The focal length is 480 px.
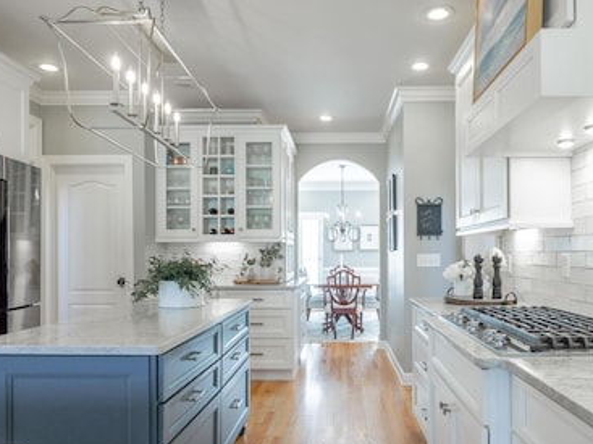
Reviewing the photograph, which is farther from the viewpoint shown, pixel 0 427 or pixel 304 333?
pixel 304 333

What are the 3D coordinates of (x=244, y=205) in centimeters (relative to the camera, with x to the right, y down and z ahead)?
(-50, -14, 490)

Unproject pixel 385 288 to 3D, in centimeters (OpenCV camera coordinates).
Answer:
(112, 84, 588)

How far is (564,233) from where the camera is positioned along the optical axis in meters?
2.21

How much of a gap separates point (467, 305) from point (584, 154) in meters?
0.95

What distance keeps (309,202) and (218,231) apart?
568 cm

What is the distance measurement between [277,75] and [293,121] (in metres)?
1.43

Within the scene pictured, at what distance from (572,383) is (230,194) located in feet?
13.8

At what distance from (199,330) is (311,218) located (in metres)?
8.29

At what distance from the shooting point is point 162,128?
2613 millimetres

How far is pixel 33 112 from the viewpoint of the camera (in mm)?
4714

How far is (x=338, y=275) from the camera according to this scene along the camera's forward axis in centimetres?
737

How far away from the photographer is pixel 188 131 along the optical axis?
5.01m

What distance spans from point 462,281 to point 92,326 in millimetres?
1970

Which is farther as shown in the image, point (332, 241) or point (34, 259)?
point (332, 241)

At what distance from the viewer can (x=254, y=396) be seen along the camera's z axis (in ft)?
13.2

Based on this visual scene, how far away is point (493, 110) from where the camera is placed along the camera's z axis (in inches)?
73.6

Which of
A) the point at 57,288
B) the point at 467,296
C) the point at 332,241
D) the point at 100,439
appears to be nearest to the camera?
the point at 100,439

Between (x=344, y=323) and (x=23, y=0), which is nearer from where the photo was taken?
(x=23, y=0)

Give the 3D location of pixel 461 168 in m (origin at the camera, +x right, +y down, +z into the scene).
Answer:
(1.07, -0.34, 3.06)

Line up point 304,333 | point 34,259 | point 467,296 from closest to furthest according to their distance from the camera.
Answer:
point 467,296 → point 34,259 → point 304,333

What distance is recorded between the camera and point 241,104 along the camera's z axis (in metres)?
5.00

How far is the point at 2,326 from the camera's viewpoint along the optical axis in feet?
9.73
